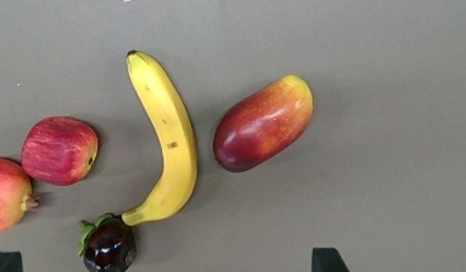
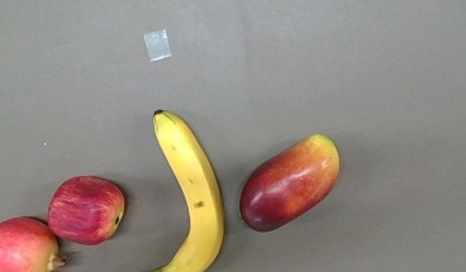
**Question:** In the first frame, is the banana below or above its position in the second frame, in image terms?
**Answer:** above

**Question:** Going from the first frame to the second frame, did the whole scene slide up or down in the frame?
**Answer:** down

